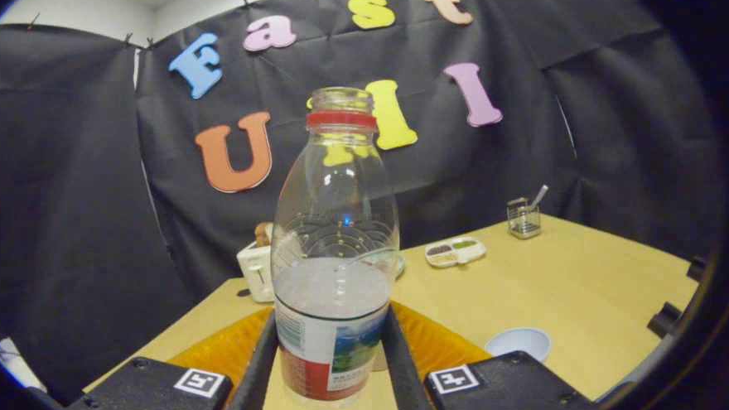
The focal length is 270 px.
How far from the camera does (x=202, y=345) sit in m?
0.084

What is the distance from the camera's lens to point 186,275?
89.7cm

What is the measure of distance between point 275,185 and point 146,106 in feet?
2.633

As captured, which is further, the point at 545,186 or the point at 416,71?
the point at 416,71

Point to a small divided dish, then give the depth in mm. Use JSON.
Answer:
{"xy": [455, 252], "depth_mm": 691}

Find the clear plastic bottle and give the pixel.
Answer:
[334, 260]

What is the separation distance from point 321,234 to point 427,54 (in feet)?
3.840

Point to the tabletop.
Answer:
[576,293]

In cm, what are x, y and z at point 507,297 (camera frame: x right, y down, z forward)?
(26.7, 19.0, 41.9)

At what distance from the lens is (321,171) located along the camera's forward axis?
0.326 ft

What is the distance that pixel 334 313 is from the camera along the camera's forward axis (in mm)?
96

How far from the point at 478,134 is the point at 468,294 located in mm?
730

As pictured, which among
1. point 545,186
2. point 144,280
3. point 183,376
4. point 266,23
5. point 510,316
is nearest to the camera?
point 183,376

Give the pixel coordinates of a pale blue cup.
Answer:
(518,344)

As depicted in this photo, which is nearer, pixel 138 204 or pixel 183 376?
pixel 183 376

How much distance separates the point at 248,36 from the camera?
0.940 metres

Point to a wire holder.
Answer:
(523, 217)

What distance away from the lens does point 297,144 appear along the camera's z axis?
923 millimetres

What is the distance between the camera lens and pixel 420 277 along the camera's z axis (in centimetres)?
60.6

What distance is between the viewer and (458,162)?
37.13 inches

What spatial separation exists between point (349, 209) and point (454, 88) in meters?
1.059

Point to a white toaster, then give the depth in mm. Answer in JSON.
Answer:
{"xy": [257, 270], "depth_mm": 605}

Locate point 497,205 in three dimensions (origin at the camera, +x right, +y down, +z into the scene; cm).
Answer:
(51.6, 0.4, 96.1)
